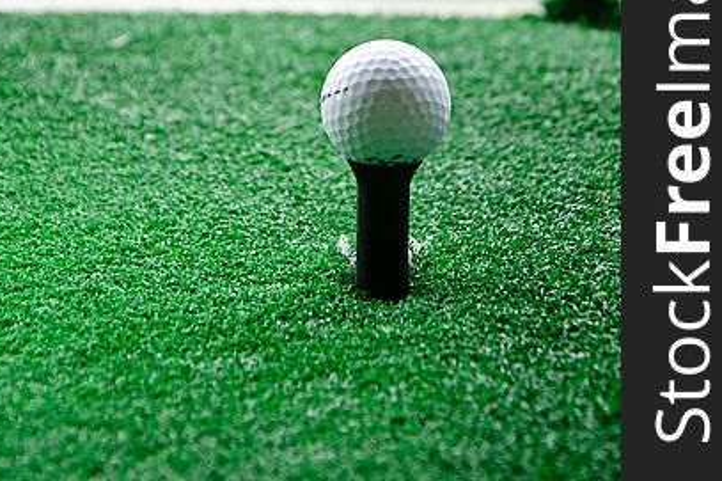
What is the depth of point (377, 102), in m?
0.684
